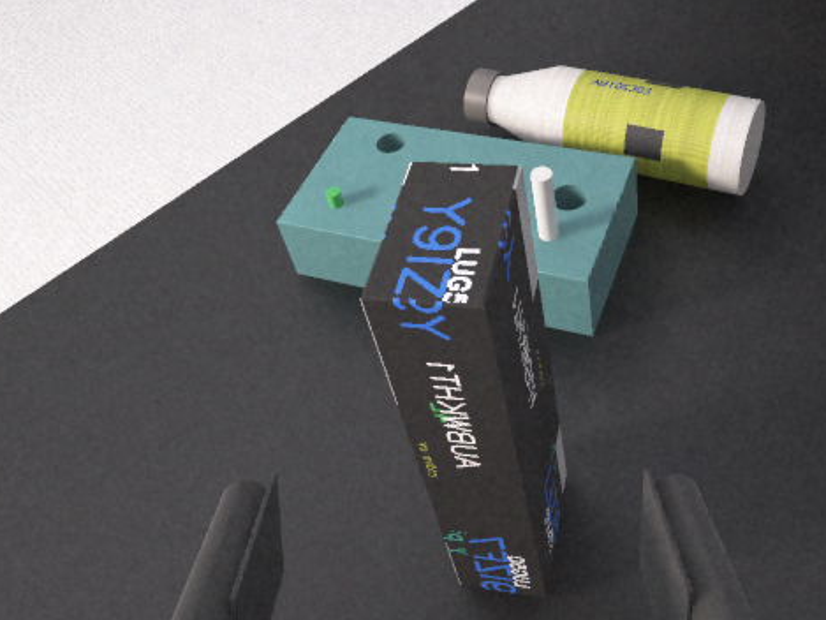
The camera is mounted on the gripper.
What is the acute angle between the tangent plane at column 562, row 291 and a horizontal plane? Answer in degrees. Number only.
90
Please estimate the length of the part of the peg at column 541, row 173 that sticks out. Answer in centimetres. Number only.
3.7
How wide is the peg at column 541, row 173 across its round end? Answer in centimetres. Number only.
0.9
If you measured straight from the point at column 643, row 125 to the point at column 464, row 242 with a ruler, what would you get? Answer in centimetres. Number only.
24.0
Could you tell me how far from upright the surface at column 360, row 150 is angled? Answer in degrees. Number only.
90
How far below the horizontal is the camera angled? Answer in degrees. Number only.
49
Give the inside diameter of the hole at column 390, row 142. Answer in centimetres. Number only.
1.5
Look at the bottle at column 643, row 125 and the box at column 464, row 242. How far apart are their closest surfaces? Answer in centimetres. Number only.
16.1
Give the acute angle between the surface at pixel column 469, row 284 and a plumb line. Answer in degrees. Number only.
90
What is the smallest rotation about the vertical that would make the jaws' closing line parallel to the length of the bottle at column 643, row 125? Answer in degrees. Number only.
27
